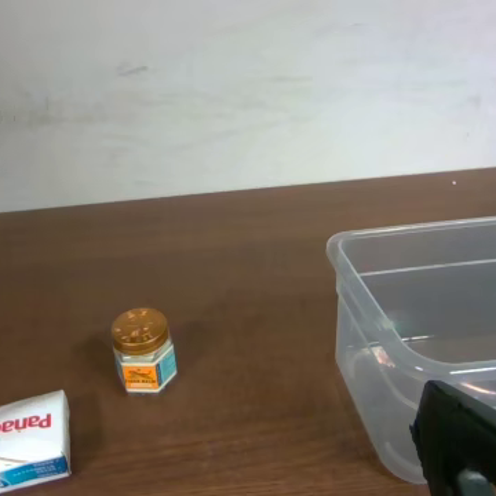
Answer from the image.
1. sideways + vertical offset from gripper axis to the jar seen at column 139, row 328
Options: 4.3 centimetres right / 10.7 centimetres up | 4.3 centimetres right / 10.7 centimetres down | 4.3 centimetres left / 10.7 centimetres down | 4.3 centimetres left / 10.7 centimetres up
4.3 centimetres left / 10.7 centimetres down
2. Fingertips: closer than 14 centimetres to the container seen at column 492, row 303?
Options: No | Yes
No
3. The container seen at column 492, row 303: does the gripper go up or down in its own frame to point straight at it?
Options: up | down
down
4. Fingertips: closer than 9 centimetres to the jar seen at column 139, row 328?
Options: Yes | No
No
